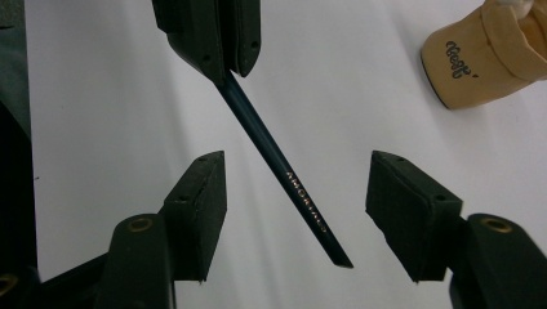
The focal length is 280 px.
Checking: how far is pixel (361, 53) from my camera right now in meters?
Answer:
0.248 metres.
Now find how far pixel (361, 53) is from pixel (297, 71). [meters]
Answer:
0.070 metres.
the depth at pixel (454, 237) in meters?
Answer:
0.068 metres.
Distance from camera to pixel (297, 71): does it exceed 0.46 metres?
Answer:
No.
